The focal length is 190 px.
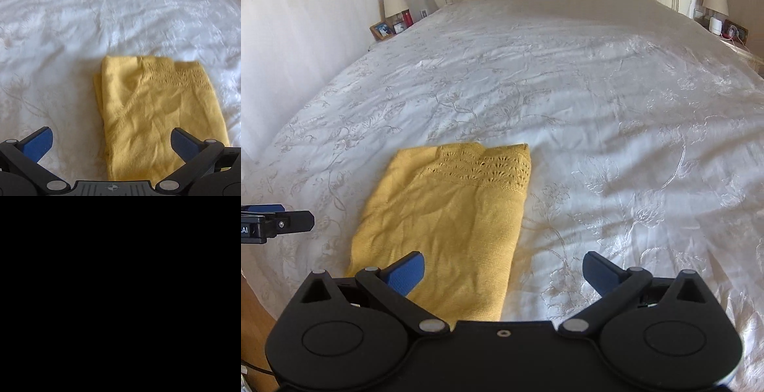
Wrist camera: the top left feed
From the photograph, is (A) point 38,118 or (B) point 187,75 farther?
(B) point 187,75

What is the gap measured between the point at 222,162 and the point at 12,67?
350 mm

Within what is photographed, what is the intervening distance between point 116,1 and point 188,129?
0.402 metres

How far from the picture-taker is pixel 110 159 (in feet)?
0.769

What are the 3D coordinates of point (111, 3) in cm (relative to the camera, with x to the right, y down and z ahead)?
(-2.4, -25.8, 47.6)

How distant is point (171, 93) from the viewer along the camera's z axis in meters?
0.307

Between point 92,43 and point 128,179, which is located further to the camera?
point 92,43

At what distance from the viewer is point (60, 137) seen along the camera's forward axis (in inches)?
10.08

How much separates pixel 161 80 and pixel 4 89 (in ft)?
0.887

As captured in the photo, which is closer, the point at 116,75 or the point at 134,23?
the point at 116,75

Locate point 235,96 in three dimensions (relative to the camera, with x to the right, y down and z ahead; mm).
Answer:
(247, 0, 356)

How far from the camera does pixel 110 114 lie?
26.2 cm

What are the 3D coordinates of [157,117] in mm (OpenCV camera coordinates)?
(55, 29, 278)

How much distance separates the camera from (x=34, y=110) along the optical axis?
0.272m

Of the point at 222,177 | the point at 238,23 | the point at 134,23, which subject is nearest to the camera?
the point at 222,177

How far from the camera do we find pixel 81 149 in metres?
0.251

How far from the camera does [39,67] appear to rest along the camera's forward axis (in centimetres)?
32.1

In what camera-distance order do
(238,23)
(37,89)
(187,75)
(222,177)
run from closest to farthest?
1. (222,177)
2. (37,89)
3. (187,75)
4. (238,23)

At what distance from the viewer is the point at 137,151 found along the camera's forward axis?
0.816ft

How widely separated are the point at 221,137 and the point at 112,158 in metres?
0.173

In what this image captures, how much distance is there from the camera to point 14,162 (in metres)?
0.070

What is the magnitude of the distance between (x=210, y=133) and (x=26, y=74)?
32.1 centimetres

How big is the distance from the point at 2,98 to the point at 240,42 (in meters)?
0.622
